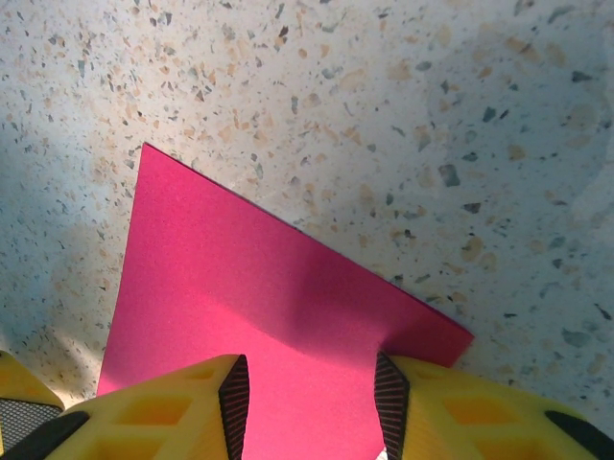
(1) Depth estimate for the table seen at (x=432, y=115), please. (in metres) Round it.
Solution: Approximately 0.07 m
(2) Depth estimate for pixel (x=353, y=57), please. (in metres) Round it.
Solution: Approximately 0.07 m
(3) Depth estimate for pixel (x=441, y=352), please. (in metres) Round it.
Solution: Approximately 0.08 m
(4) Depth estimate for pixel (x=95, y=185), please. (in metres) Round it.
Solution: Approximately 0.11 m
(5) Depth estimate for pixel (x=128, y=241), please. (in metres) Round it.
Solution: Approximately 0.12 m
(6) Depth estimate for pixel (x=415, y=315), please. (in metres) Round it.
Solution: Approximately 0.08 m
